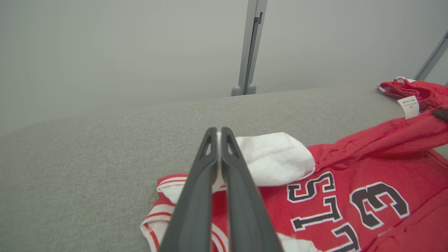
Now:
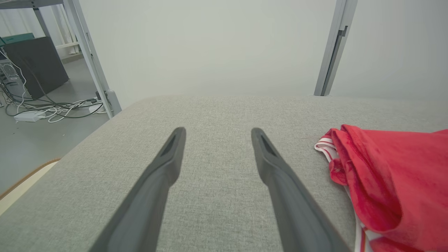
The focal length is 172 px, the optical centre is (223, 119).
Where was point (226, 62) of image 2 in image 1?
[132, 57]
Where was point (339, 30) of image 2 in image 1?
[255, 17]
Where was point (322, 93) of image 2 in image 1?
[245, 83]
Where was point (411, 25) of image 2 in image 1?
[315, 11]
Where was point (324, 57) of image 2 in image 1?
[243, 46]
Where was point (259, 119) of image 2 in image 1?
[181, 154]
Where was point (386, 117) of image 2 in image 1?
[310, 121]
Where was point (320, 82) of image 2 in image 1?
[243, 72]
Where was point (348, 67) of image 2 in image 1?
[266, 54]
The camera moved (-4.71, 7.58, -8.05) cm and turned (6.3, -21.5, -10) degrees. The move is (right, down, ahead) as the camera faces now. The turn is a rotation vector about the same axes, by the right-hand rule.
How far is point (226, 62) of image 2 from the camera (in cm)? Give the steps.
In image 1: (132, 57)
Lens distortion: small
Corrected for the turn = (132, 57) rotated by (-6.3, 21.5, 10) degrees = (214, 75)
Shift in y = 75 - 62 = 13 px
Pixels from centre = 75 - 119 = -44 px
Depth = (focal length · move down - pixels from centre · move ahead) / shift = (172 · 7.58 - (-44) · (-8.05)) / 13 = (1303.76 - 354.2) / 13 = 949.56 / 13 = 73.0 cm
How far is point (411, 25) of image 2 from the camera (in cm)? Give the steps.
In image 1: (315, 11)
Lens distortion: too large to triangulate
Depth by eye ≈ 55.5 cm
